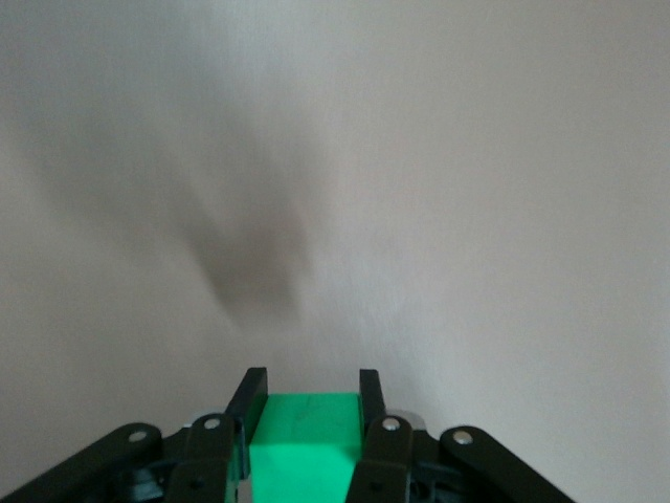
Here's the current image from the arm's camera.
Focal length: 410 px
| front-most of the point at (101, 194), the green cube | The green cube |
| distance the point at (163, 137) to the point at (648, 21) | 25.9 cm |
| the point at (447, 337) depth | 25.0 cm |
